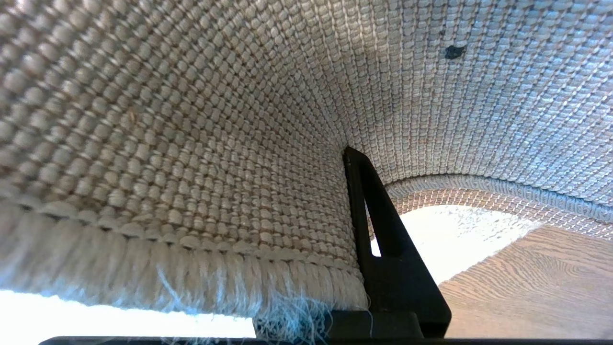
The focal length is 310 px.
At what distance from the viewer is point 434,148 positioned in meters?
0.165

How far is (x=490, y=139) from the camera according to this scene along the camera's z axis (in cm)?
15.6

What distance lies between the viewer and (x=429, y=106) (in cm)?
14.3

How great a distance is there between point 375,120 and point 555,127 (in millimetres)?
82

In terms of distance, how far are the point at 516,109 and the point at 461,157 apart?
3.8 cm

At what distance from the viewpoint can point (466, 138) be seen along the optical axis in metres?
0.158

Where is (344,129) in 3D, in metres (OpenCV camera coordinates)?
(0.016, -0.022, 0.135)

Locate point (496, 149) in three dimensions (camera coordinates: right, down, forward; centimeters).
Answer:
(9.8, -1.5, 16.1)

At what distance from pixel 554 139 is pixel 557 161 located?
0.056 feet

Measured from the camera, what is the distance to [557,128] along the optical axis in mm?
141

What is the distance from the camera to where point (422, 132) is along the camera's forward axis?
0.508ft

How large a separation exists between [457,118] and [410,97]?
0.095 feet

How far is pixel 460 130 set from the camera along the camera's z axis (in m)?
0.154

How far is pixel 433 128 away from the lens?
0.503 feet

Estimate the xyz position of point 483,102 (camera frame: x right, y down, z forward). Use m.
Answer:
(0.079, -0.034, 0.139)

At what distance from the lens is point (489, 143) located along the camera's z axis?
0.158m
